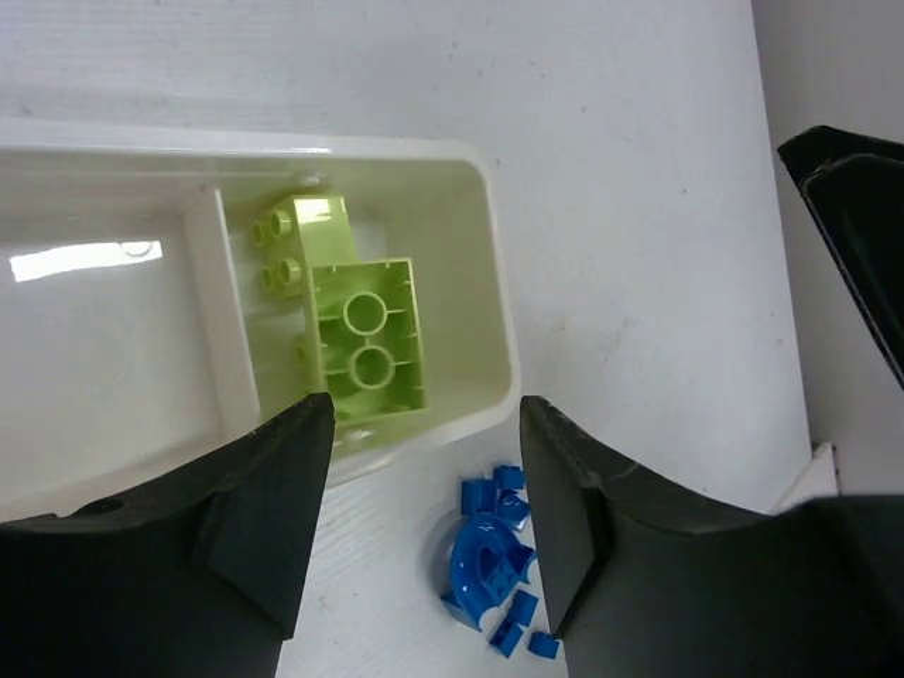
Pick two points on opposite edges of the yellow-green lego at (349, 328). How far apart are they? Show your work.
True span ≈ 7.5 cm
Edges: (318, 196), (371, 420)
Span in the image = √((371 − 318)² + (420 − 196)²) = 230 px
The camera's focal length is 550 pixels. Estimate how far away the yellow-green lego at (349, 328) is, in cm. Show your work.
Distance = focal length × true span / span in the image = 550 × 7.5 / 230 = 17.9 cm
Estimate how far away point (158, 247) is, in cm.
17.9
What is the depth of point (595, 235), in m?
0.337
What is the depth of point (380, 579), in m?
0.238
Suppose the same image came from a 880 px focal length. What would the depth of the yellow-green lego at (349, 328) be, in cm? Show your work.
Distance = focal length × true span / span in the image = 880 × 7.5 / 230 = 28.7 cm
